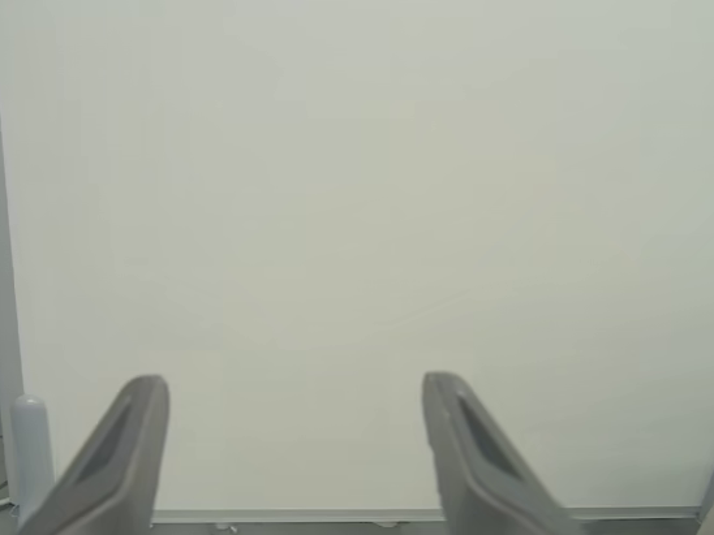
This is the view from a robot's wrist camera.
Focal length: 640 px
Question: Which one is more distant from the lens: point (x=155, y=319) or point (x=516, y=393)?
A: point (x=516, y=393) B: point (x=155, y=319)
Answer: A

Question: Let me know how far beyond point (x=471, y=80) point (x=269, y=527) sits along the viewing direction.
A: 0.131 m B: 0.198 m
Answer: B

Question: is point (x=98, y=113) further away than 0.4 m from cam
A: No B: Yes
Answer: B

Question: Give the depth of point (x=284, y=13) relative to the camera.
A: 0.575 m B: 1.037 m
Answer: A

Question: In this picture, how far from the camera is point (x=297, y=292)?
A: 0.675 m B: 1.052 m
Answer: A

